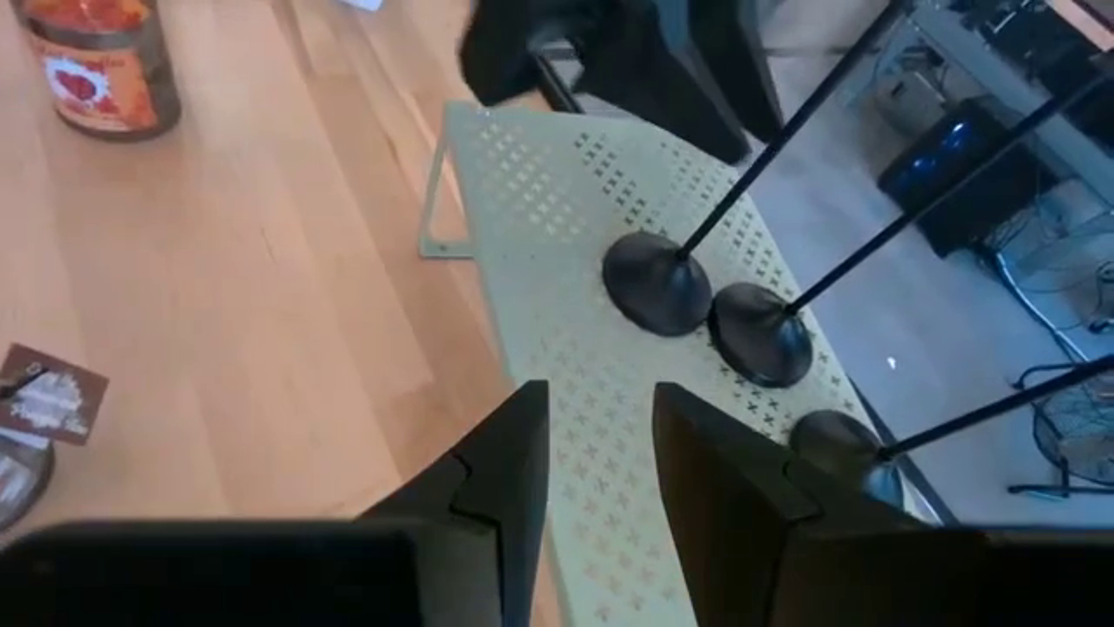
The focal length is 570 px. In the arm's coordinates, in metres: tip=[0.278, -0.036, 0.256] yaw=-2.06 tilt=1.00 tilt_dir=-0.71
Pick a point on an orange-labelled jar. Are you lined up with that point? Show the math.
Orange-labelled jar: at (98, 44)
Where the gripper would land if it went straight down: (417, 599)
Gap right in the image ≈ -0.248 m
Gap up in the image ≈ 0.287 m
Image right, in the arm's axes = (cos(yaw), sin(yaw)) = (cos(-2.06), sin(-2.06)) = (-0.470, -0.883)
Image up, in the arm's axes = (-sin(yaw), cos(yaw)) = (0.883, -0.470)
Move = gap right * image right + gap up * image up = -0.248 * (-0.470, -0.883) + 0.287 * (0.883, -0.470) = (0.370, 0.084) m
New position = tip + move = (0.278, -0.036) + (0.370, 0.084) = (0.648, 0.048) m
Length of the move = sqrt(0.370^2 + 0.084^2) = 0.379 m
Lined up (within 0.02 m)? 0.379 >= 0.02, so no
